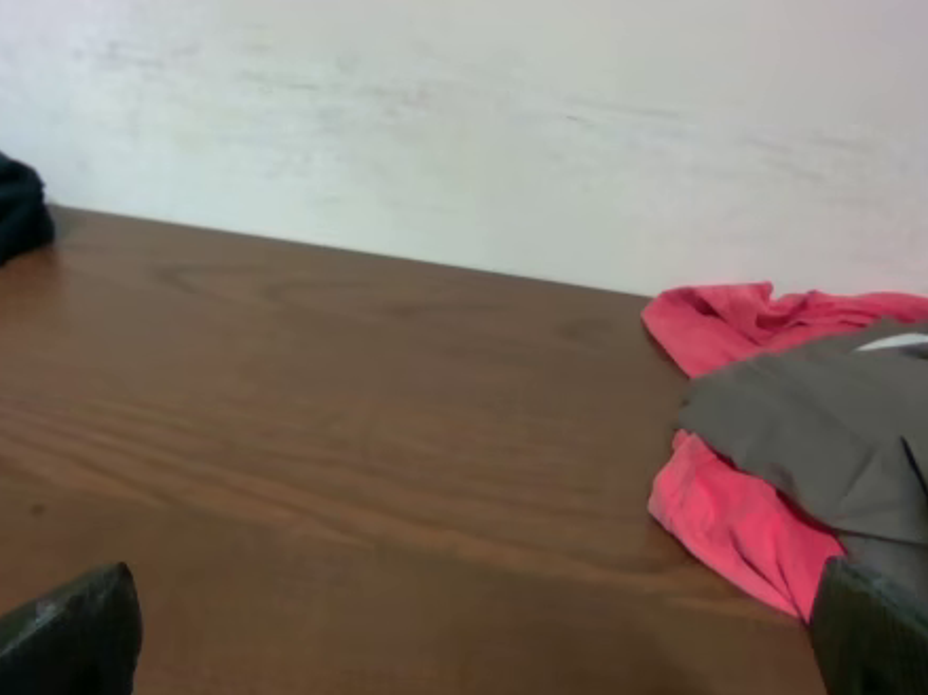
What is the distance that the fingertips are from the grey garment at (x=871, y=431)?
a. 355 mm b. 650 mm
a.
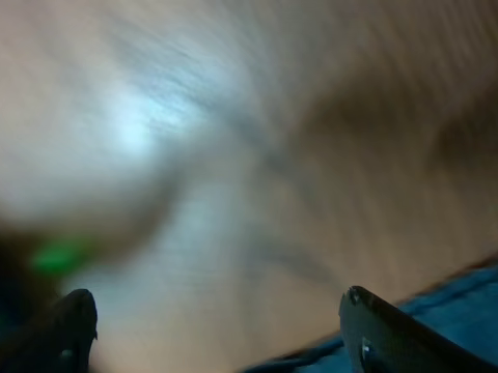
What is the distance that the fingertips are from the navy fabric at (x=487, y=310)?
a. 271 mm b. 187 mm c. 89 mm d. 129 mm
d.
